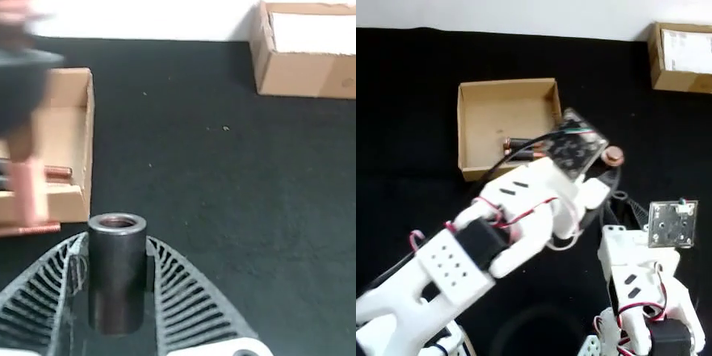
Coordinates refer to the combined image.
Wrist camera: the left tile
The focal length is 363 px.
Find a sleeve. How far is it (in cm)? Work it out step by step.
Pixel: (116, 274)
Edge pixels: (117, 213), (117, 334)
Size in pixels = 334 − 213 = 121 px
Actual size ≈ 4.2 cm
Distance from the camera = focal length × actual size / size in pixels = 363 × 4.2 / 121 = 12.6 cm
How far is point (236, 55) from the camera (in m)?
0.44
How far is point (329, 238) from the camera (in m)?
0.28
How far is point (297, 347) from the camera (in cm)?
23.1
